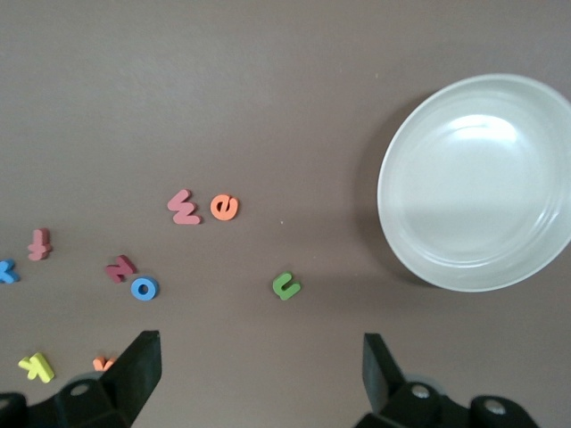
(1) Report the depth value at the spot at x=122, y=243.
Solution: Somewhere near 35.2 centimetres.
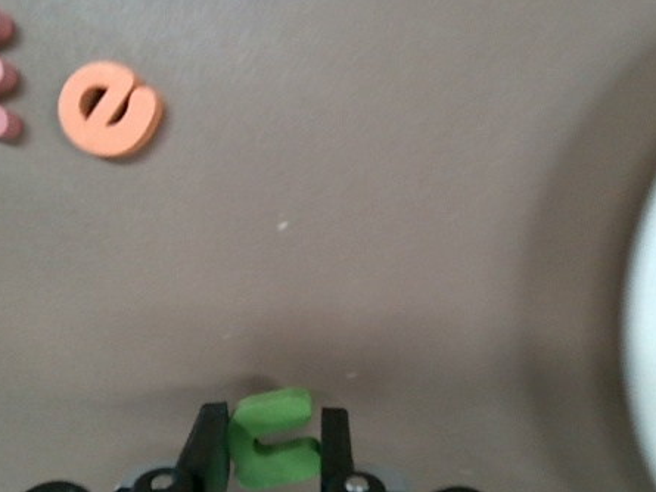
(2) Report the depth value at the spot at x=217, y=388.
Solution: Somewhere near 17.0 centimetres.
